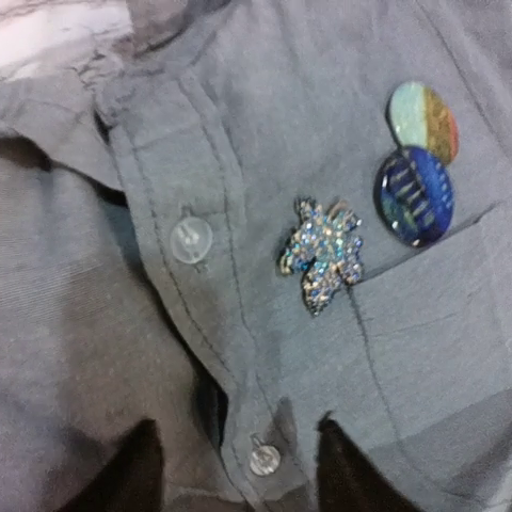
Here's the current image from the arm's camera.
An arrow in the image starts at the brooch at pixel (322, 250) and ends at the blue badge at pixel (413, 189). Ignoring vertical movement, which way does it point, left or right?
Right
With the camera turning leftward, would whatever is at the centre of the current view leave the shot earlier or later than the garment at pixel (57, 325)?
Earlier
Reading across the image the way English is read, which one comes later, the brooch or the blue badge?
The blue badge
